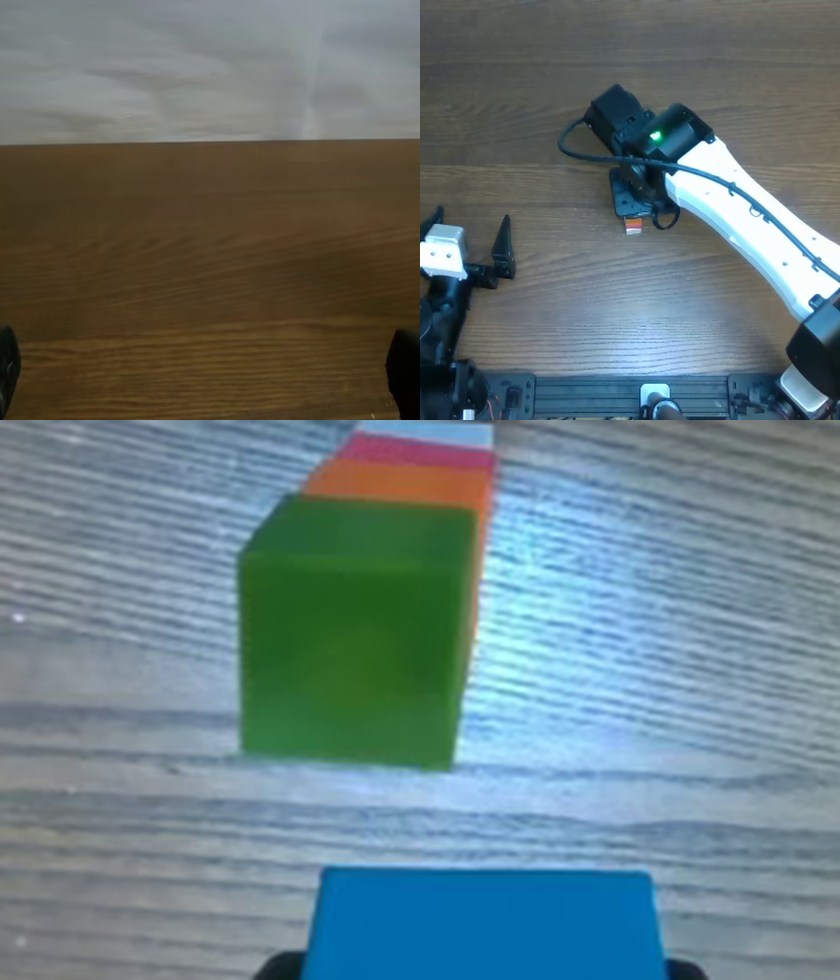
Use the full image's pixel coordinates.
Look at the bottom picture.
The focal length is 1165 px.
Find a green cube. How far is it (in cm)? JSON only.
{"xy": [355, 634], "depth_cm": 13.3}
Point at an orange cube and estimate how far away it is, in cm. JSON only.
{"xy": [405, 475], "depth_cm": 16.7}
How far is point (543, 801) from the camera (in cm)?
25.5
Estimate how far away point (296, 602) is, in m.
0.132
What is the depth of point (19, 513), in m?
0.235
